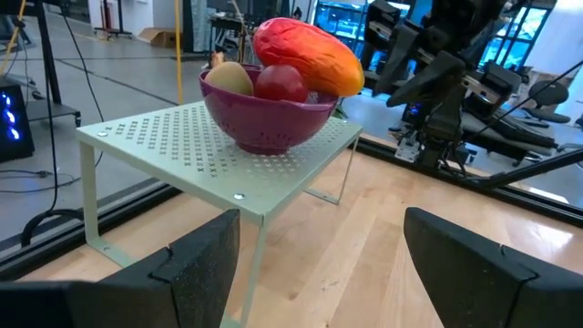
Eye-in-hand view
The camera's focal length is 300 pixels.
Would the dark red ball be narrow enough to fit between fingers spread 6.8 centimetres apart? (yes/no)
Yes
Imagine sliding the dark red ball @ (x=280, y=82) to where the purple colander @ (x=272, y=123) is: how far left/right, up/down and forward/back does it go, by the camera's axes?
0.7 centimetres left, 3.5 centimetres down and 0.6 centimetres forward
